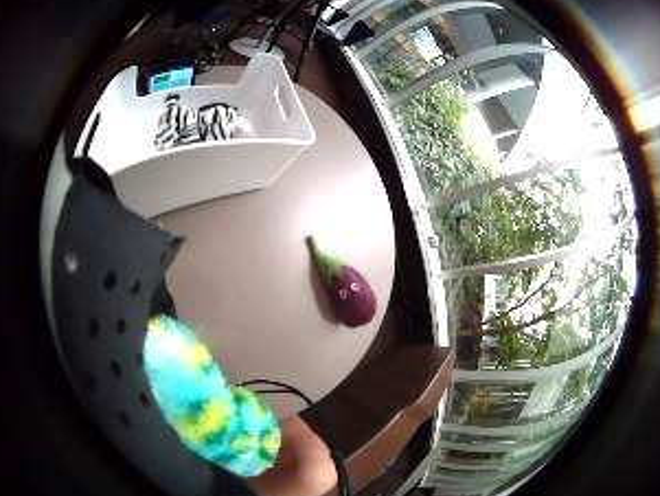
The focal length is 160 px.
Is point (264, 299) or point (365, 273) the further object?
point (365, 273)

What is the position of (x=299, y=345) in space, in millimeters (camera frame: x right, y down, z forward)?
(-61, 189, 291)

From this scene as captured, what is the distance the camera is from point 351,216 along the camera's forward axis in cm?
44.3

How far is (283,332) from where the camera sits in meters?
0.280

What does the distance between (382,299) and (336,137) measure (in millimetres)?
527

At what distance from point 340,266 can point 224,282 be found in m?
0.213

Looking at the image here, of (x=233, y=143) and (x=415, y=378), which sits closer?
(x=233, y=143)

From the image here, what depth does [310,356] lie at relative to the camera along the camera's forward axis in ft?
0.985

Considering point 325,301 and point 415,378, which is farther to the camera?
point 415,378

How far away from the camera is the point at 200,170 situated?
14.5 cm

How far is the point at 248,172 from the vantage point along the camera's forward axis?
0.210m

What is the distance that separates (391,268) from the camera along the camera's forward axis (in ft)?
1.717

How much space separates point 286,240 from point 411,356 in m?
1.183

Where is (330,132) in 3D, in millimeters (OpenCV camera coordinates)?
(-4, -360, 446)

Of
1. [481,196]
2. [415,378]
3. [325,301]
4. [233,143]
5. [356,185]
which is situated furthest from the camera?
[481,196]

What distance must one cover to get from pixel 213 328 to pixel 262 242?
16.6 cm

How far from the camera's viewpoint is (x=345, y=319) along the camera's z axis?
33.0cm

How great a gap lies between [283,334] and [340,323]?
0.450ft

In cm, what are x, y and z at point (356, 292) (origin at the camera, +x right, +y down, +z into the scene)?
(5.0, 8.8, 31.5)

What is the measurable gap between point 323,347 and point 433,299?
1101 millimetres

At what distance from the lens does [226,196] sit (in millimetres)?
257

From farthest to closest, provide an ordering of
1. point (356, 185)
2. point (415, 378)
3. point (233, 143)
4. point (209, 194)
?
point (415, 378) > point (356, 185) > point (209, 194) > point (233, 143)

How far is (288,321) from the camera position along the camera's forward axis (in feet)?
0.947
